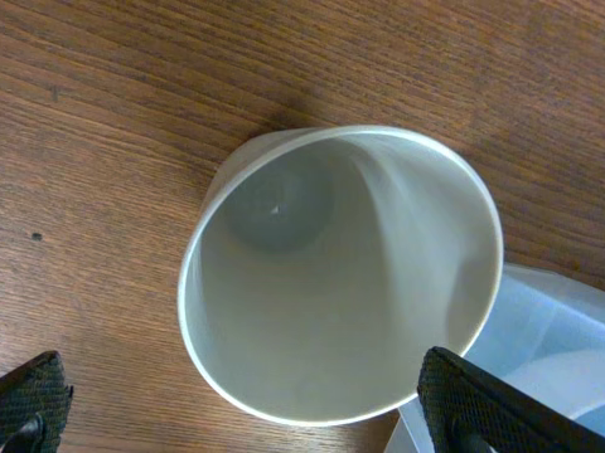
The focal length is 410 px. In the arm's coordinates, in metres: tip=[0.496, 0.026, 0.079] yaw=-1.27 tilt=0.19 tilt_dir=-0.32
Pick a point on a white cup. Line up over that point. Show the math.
White cup: at (340, 272)
Spot straight below the gripper: (230, 279)
Error right in the image ≈ 0.043 m
Error up in the image ≈ -0.003 m
Image right, in the arm's axes = (cos(yaw), sin(yaw)) = (cos(-1.27), sin(-1.27)) = (0.296, -0.955)
Image up, in the arm's axes = (-sin(yaw), cos(yaw)) = (0.955, 0.296)
Move = error right * image right + error up * image up = 0.043 * (0.296, -0.955) + (-0.003) * (0.955, 0.296) = (0.010, -0.042) m
Goal = tip + move = (0.496, 0.026) + (0.010, -0.042) = (0.506, -0.016) m
Length of the move = sqrt(0.010^2 + (-0.042)^2) = 0.043 m
Already lined up (within 0.02 m)? 0.043 >= 0.02, so no
